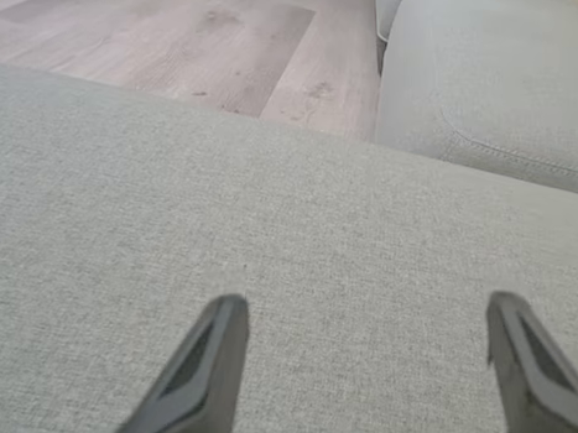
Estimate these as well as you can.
Q: Tell me how far into the scene the spot at 178,74 sits, measured from the camera.
A: 1526 millimetres
Q: Need the farther of the spot at 576,24 and the spot at 123,306 from the camera.
A: The spot at 576,24
Q: Given the spot at 324,40 and the spot at 483,282, return the one closer to the camera.
A: The spot at 483,282
Q: how far away is the spot at 178,74 from the spot at 576,24
A: 905 millimetres
